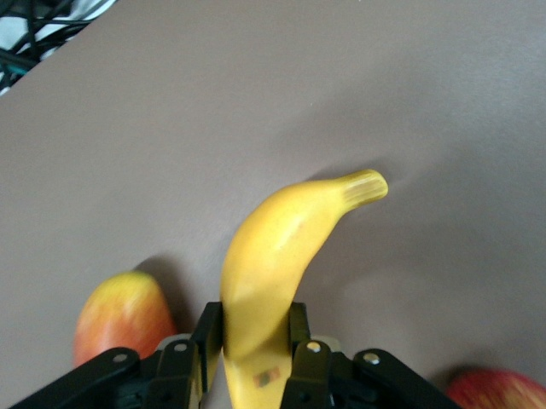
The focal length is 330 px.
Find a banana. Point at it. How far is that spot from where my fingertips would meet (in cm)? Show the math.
Where the fingertips would meet: at (254, 333), depth ~ 16.4 cm
Banana: at (273, 247), depth ~ 15.1 cm
Ahead = object depth - fingertip depth = 15.1 - 16.4 = -1.3 cm
Right of the fingertips ~ 0.9 cm
Down from the fingertips ~ -4.4 cm
Distance = sqrt(ahead**2 + right**2 + down**2) = sqrt((-1.3)**2 + 0.9**2 + (-4.4)**2) = 4.7 cm
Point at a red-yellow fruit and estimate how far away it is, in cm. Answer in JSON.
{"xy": [119, 315], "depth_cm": 19.2}
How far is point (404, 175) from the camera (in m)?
0.204
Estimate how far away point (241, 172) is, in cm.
22.2
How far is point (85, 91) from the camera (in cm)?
24.0
